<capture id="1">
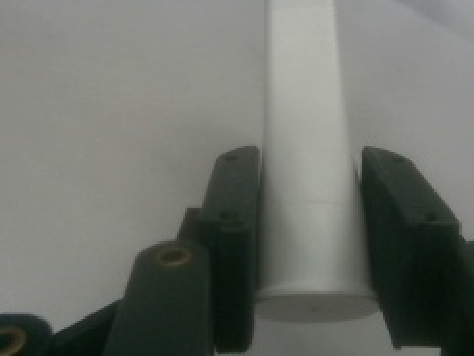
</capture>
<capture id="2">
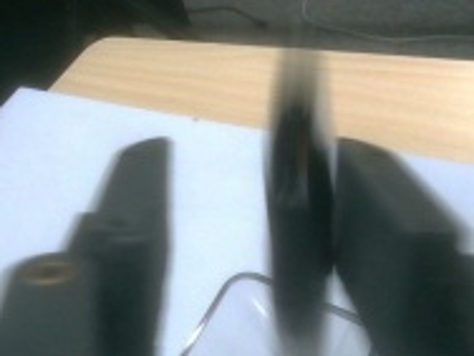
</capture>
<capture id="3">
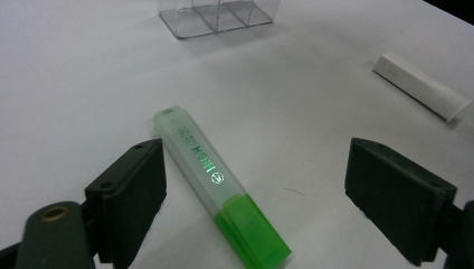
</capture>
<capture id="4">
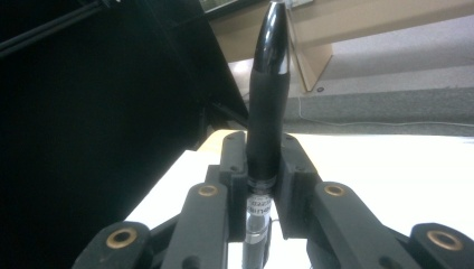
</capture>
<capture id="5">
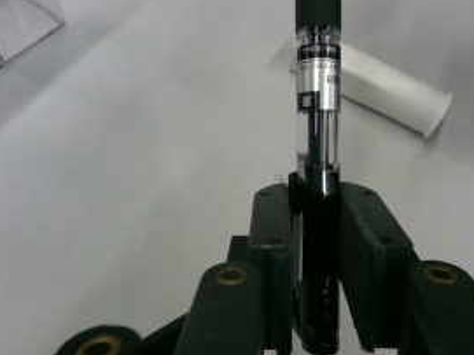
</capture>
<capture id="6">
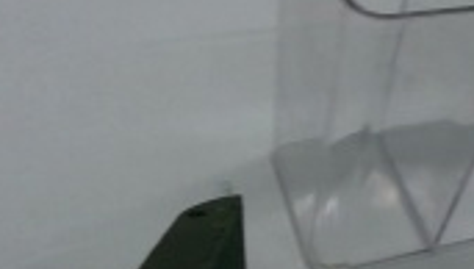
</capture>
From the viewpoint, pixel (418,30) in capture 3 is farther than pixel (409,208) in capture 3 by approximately 0.29 meters.
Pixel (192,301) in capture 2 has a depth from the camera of 0.28 meters.
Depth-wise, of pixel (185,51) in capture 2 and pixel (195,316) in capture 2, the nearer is pixel (195,316) in capture 2.
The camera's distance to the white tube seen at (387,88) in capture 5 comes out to 0.20 meters.
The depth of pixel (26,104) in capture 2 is 0.45 meters.
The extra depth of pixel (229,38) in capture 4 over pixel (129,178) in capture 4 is 0.59 meters.
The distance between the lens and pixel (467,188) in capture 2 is 0.27 meters.
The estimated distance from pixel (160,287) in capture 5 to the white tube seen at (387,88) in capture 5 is 0.15 meters.
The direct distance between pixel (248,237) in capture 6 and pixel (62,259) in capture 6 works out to 0.06 meters.
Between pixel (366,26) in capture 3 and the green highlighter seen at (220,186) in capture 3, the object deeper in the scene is pixel (366,26) in capture 3.
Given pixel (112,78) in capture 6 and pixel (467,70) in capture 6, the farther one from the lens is pixel (112,78) in capture 6.
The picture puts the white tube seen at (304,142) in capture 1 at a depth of 0.09 meters.
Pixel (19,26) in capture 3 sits 0.22 meters from the camera.
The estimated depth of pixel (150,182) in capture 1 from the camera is 0.16 meters.
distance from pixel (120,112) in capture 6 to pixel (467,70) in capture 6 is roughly 0.14 meters
